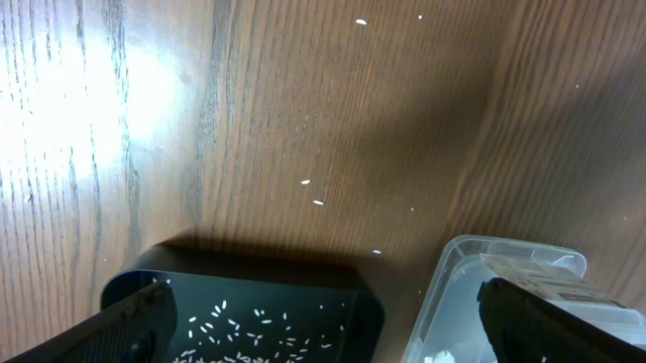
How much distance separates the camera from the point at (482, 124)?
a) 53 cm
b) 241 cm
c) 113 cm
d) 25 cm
d
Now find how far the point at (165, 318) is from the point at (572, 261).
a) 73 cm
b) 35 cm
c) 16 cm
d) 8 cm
b
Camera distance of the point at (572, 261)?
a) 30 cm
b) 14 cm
a
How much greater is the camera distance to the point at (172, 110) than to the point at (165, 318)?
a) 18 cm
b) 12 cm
b
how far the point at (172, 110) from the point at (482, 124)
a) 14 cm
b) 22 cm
b
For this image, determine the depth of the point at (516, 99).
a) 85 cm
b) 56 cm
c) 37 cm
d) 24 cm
d
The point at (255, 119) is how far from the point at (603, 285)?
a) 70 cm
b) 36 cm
b
